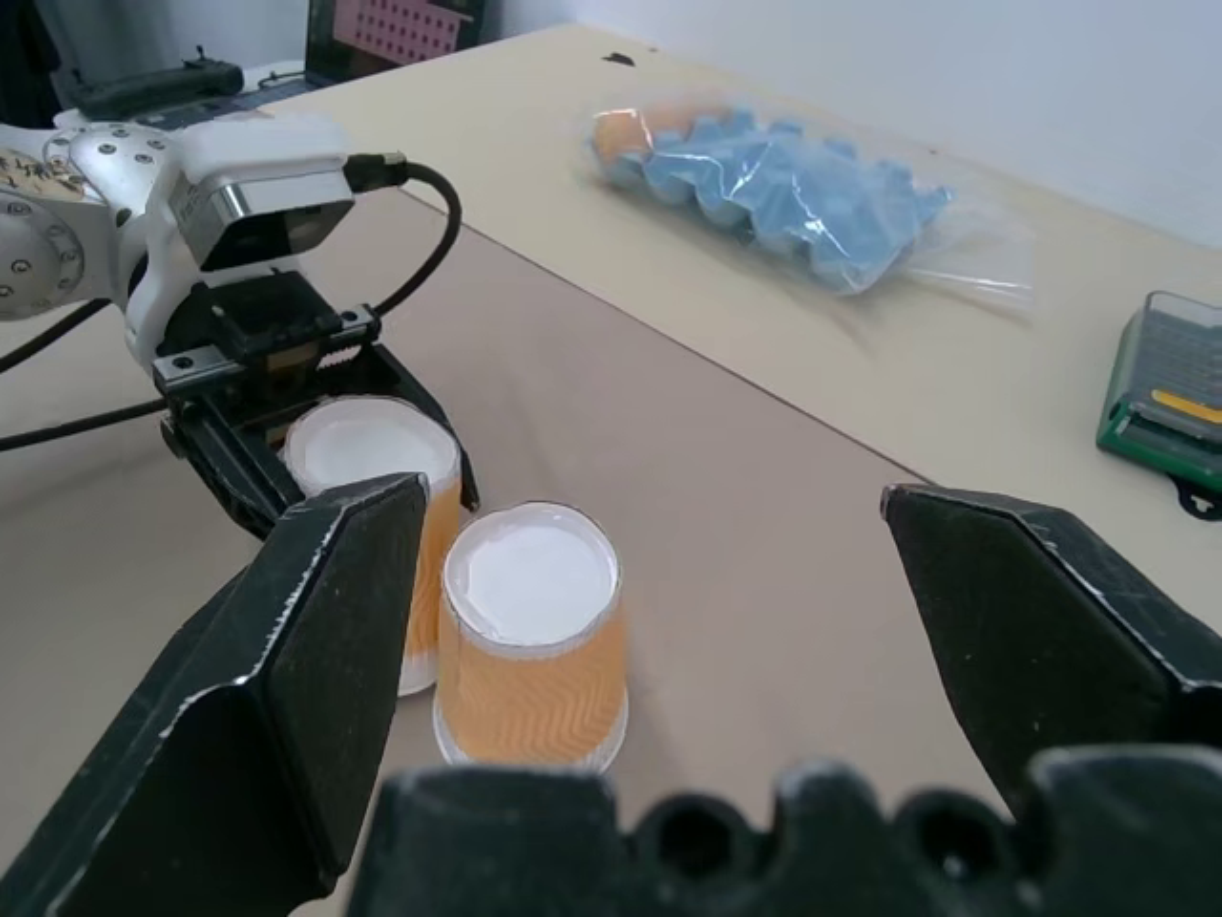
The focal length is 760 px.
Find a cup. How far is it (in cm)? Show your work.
Position in the image: (531, 688)
Opposite edges: (441, 628), (625, 640)
Span in the image = sqrt((625 - 441)^2 + (640 - 628)^2) = 184 px
Actual span: about 5.6 cm
Distance = focal length * actual span / span in the image = 760 * 5.6 / 184 = 23.1 cm
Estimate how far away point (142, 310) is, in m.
0.253
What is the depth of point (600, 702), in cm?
23.9
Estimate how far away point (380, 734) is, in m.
0.081
